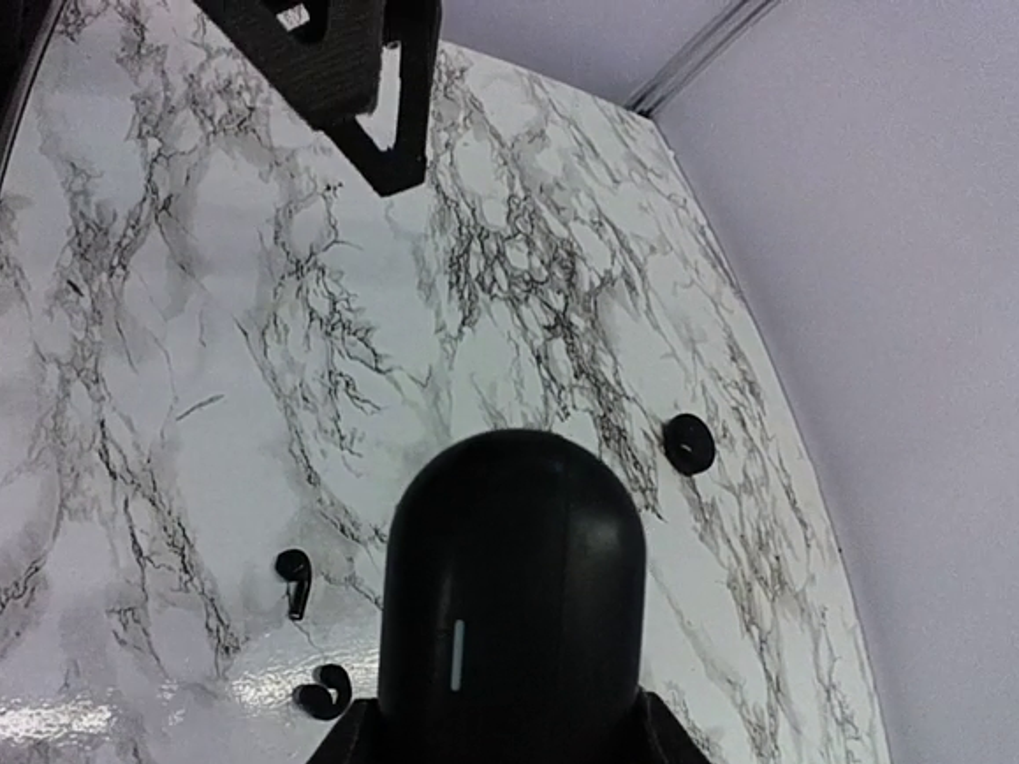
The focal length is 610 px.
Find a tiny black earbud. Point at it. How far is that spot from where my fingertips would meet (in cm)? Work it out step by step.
Where the fingertips would meet: at (505, 725), depth ~ 9.4 cm
Tiny black earbud: at (293, 564), depth ~ 26.9 cm
Forward = object depth - fingertip depth = 26.9 - 9.4 = 17.5 cm
Right of the fingertips ~ -9.8 cm
Down from the fingertips ~ 1.7 cm
Total distance = sqrt(forward**2 + right**2 + down**2) = sqrt(17.5**2 + (-9.8)**2 + 1.7**2) = 20.1 cm
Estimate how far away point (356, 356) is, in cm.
34.2
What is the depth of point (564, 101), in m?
0.624
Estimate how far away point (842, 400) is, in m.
0.600
